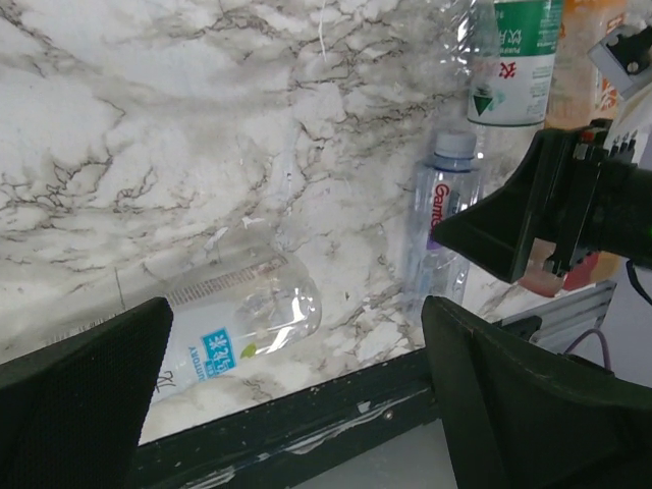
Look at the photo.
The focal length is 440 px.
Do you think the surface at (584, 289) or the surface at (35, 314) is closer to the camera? the surface at (35, 314)
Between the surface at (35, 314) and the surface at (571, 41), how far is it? around 47 cm
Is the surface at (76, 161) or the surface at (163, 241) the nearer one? the surface at (76, 161)
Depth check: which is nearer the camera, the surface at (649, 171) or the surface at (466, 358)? the surface at (466, 358)
